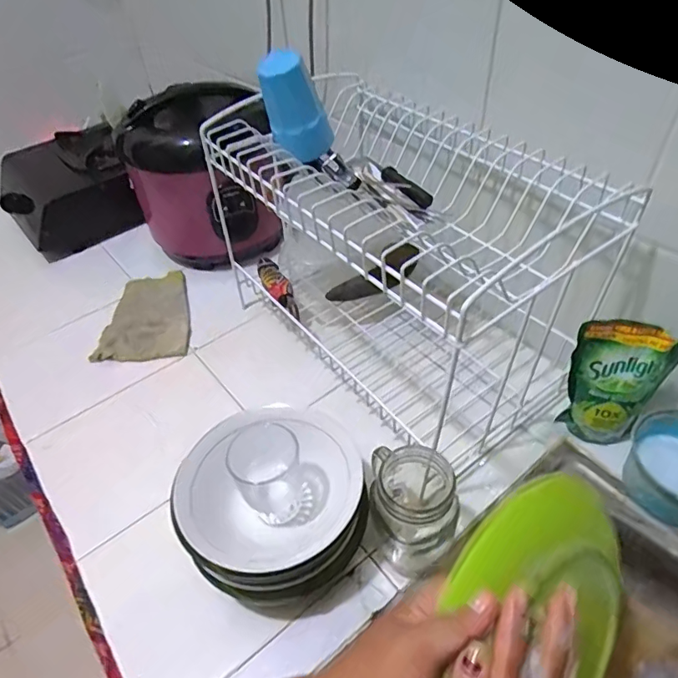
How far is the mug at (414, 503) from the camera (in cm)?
49.6
